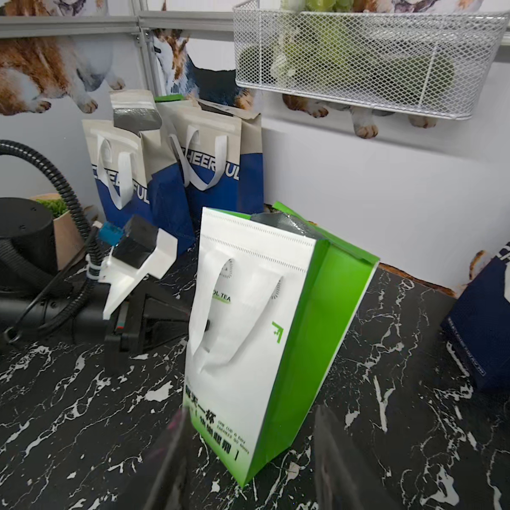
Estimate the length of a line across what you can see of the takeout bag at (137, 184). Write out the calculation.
True size ≈ 19.5 cm
Edge pixels: (98, 193), (182, 176)
Apparent size = √((182 − 98)² + (193 − 176)²) = 86 px
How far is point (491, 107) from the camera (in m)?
0.451
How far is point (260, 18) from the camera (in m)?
0.468
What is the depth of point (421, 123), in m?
0.514
